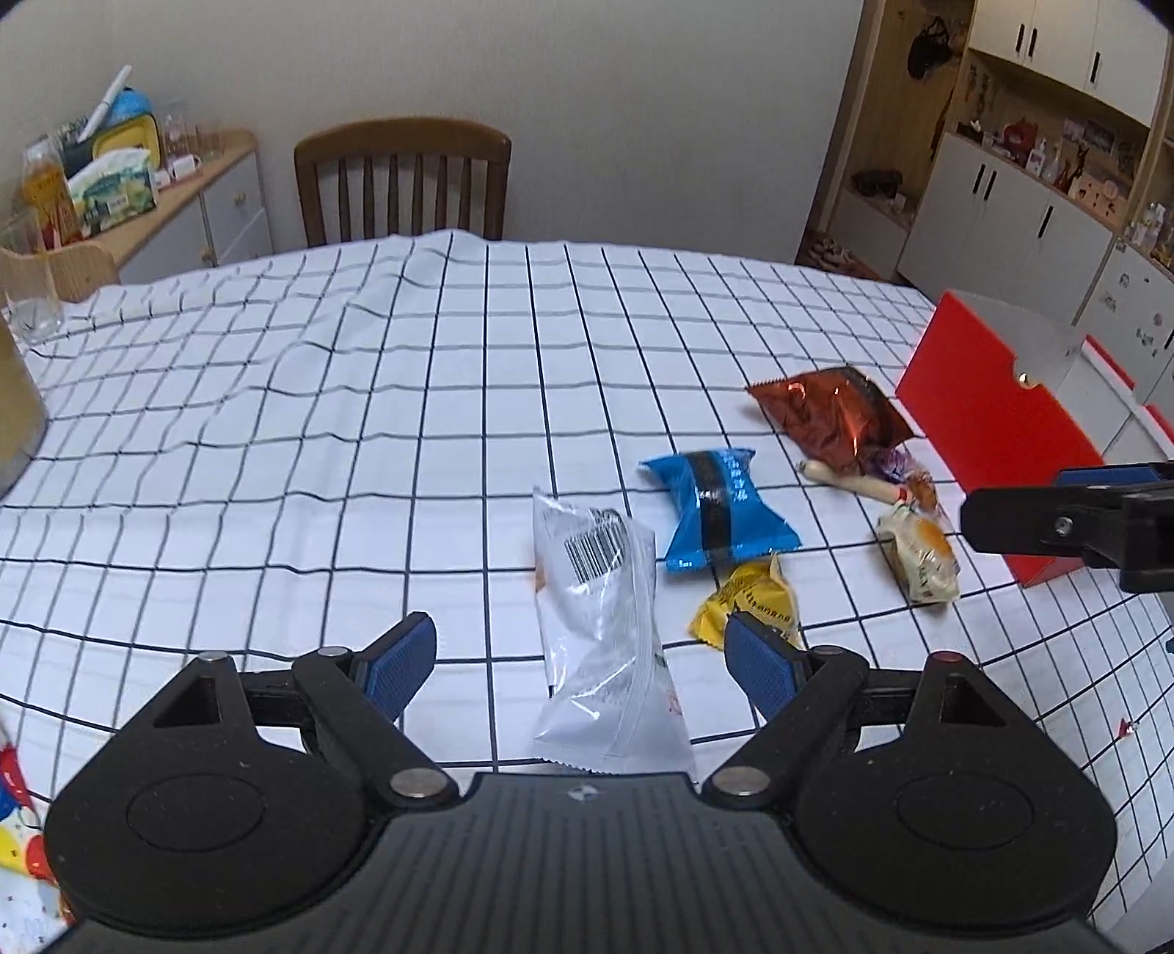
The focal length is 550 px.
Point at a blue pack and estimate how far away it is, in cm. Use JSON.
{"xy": [716, 511], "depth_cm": 25.5}
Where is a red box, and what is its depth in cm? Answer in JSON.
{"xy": [991, 419], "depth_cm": 30.8}
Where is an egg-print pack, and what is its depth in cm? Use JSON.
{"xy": [921, 555], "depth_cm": 25.5}
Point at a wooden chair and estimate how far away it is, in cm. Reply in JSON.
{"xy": [403, 137], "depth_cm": 85.4}
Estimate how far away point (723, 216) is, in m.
1.163
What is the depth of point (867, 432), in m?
0.295
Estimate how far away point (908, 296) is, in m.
0.570
